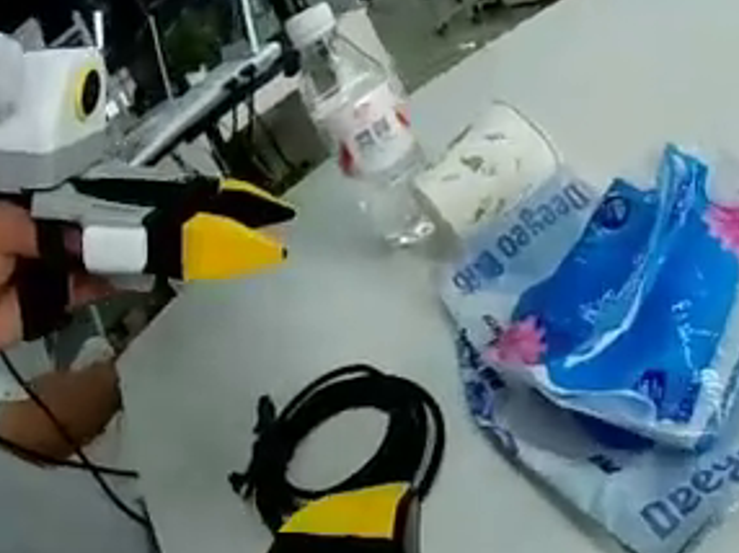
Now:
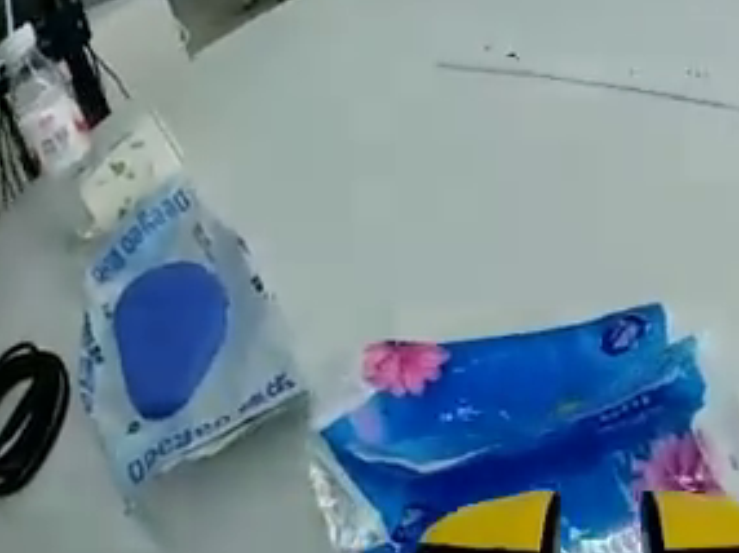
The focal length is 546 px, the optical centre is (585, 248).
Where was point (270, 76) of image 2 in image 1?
[585, 75]
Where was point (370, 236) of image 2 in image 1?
out of view
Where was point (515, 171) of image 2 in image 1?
out of view
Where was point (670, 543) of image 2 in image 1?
on the gripper
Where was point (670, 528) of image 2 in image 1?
on the gripper
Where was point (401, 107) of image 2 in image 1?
out of view
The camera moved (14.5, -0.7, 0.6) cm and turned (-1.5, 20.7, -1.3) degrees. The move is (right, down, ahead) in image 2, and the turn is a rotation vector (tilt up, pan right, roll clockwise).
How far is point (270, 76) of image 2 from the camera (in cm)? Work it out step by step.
In image 1: (585, 75)
Lens distortion: too large to triangulate
Depth by eye: about 46.8 cm
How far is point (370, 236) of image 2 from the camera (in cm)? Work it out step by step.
In image 1: out of view, so can't triangulate
Depth by eye: about 27.9 cm
